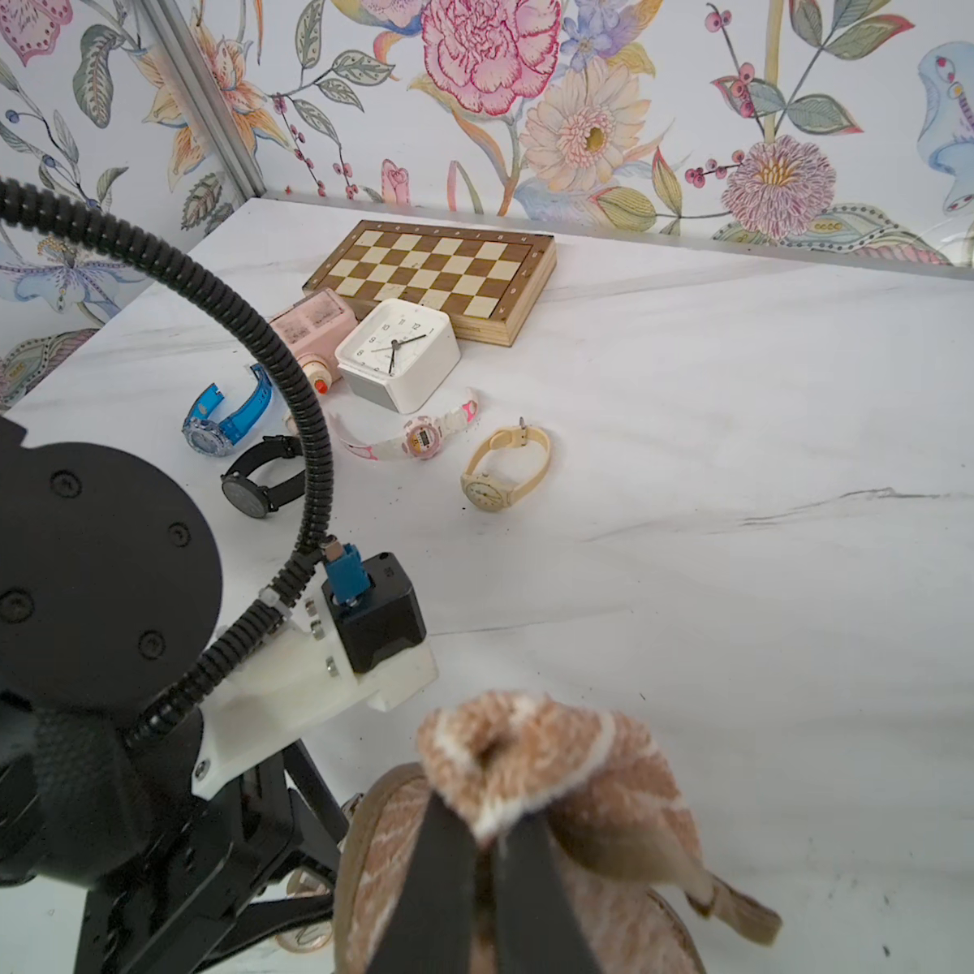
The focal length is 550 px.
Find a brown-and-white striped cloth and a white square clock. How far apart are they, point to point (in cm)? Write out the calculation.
Brown-and-white striped cloth: pixel (515, 756), depth ≈ 7.8 cm
White square clock: pixel (401, 346), depth ≈ 47.9 cm
Gap across the image ≈ 15.5 cm
Depth gap = 47.9 − 7.8 = 40.1 cm
Straight-line distance = √(gap across the image² + depth gap²) = √(15.5² + 40.1²) = 43.0 cm
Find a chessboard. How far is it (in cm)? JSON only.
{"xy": [476, 275], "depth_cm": 52.5}
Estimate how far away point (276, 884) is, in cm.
19.0
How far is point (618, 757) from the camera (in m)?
0.085
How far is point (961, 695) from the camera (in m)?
0.277
